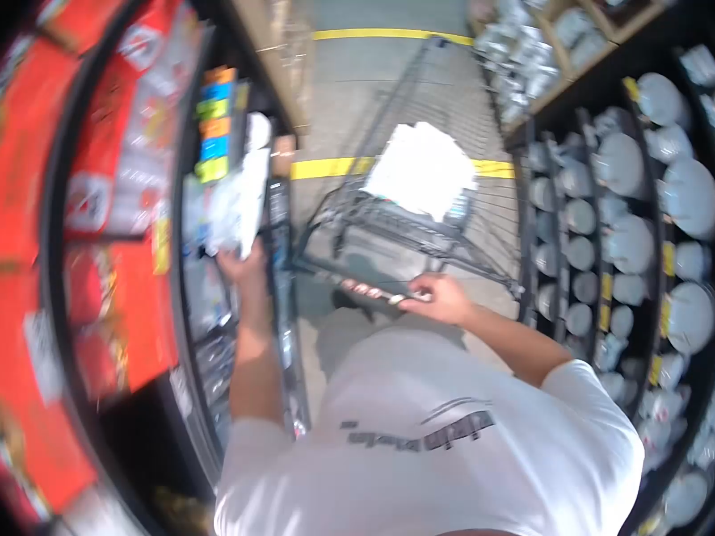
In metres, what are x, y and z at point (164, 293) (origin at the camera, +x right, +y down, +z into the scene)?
(-0.335, 0.041, 0.388)

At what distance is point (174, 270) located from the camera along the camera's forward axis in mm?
417

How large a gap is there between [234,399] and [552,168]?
4.765ft

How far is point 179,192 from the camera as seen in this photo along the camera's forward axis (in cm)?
42.3

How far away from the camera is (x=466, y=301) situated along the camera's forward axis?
45.0 centimetres

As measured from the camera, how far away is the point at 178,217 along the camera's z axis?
425 millimetres

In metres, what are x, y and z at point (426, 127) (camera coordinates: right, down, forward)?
(0.255, -0.532, 0.919)

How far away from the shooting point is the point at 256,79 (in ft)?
2.507

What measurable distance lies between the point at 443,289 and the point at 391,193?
22.17 inches

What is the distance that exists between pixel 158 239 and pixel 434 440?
1.598 feet

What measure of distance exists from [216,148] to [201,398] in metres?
0.600

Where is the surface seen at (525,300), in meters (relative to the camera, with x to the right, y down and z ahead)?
(0.948, 0.181, 1.336)

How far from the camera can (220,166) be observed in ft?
2.097

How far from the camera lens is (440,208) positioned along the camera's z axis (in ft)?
3.083

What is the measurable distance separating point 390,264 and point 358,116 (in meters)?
0.848

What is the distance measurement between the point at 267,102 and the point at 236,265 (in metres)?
0.784

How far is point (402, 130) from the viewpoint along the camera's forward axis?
3.003 ft

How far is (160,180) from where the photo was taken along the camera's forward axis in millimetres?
380
